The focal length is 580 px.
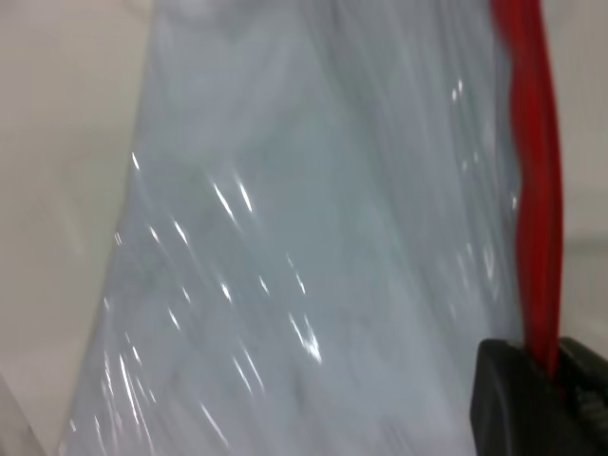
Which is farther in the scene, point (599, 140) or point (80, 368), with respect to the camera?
point (80, 368)

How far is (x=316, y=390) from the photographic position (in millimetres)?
238

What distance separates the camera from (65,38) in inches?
11.62

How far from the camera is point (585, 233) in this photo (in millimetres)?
208

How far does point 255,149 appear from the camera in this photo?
254mm

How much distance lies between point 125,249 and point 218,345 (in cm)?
6.5

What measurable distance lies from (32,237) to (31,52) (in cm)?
9.6

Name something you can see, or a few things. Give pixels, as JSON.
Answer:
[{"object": "red strip", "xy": [534, 190]}]

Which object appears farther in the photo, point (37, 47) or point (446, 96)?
point (37, 47)

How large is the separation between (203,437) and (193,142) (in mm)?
132

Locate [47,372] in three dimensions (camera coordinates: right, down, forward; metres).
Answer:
(-0.122, 0.068, 0.283)

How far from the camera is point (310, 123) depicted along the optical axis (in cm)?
24.7

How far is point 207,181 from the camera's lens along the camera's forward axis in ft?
0.856

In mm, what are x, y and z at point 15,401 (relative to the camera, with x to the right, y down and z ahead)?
(-140, 83, 288)

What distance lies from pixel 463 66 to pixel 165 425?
198 millimetres

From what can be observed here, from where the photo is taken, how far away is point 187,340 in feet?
0.850

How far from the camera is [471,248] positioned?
22.1 cm

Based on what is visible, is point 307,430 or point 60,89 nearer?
point 307,430
